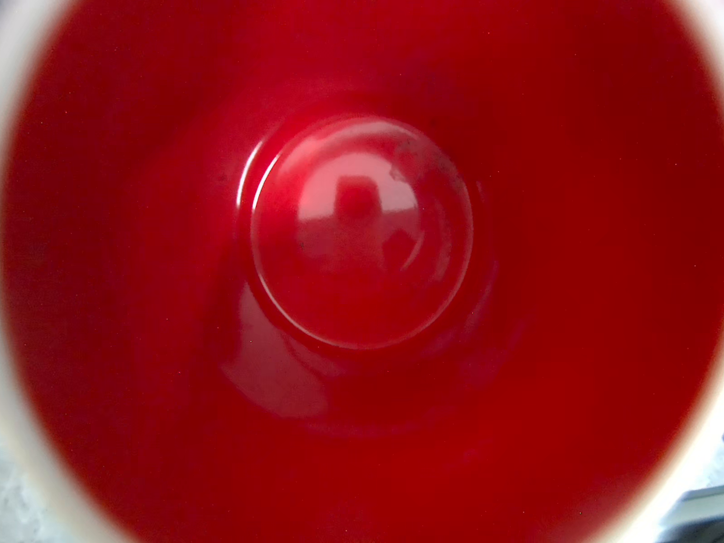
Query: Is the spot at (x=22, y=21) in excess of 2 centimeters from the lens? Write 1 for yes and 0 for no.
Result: 1
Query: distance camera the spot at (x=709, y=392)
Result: Approximately 4.4 centimeters.
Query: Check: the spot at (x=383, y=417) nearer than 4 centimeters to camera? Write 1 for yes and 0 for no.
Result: 0
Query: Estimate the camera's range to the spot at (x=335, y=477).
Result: The camera is 7.1 centimeters from the spot at (x=335, y=477).
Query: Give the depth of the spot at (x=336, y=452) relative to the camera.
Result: It's roughly 7.9 centimeters from the lens.
